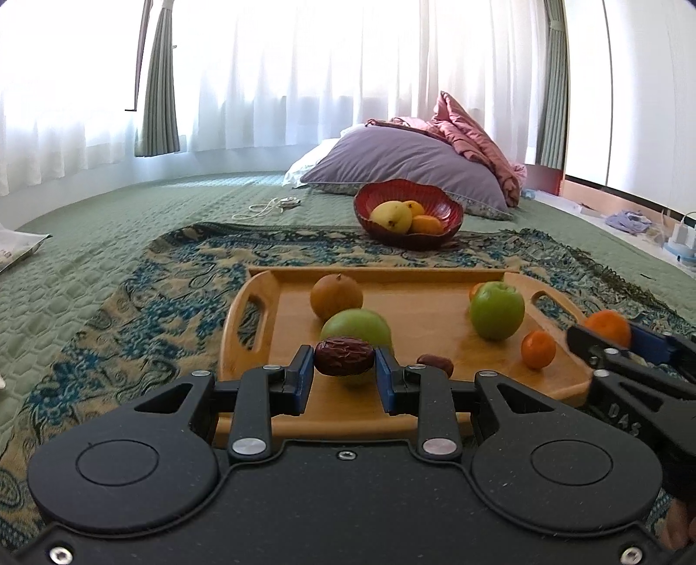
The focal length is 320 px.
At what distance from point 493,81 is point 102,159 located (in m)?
1.979

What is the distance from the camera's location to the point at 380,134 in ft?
3.417

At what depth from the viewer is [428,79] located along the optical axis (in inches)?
56.19

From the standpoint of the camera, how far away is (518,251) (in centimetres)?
56.9

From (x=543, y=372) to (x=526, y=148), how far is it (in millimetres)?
1773

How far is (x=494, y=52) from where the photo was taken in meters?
1.343

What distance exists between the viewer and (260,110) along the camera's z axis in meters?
1.481

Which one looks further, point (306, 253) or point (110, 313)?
point (306, 253)

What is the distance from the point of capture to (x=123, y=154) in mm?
1205

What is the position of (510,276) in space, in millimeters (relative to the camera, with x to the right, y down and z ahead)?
(228, 3, 410)

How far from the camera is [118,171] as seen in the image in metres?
1.255

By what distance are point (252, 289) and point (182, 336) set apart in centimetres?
8.8

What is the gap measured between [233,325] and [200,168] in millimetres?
1637

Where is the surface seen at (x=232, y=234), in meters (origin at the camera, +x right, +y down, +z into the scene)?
(-0.218, -0.075, 0.593)

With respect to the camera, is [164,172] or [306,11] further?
[164,172]

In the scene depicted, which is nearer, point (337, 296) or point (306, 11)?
point (337, 296)

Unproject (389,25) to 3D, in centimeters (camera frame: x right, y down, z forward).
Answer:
(22.1, -128.2, 130.9)

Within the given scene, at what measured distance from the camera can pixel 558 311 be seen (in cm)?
36.3

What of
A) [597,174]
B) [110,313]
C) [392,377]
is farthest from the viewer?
[597,174]

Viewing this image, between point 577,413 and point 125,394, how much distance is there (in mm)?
290

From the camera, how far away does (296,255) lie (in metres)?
0.489

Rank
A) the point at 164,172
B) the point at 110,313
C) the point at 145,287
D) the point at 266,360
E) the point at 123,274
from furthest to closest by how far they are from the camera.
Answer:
the point at 164,172
the point at 123,274
the point at 145,287
the point at 110,313
the point at 266,360

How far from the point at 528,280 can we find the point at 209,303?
394 millimetres
